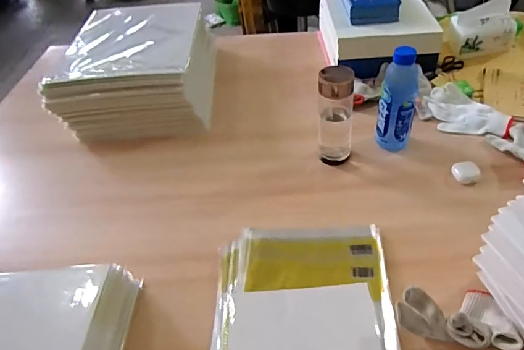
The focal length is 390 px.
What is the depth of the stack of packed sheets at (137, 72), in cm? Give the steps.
Edges: (42, 79), (215, 79)
Physical span ≈ 42.2 cm
Span in the image = 215 - 42 = 173 px
Distance from the camera = focal length · physical span / span in the image = 390 · 42.2 / 173 = 95.1 cm
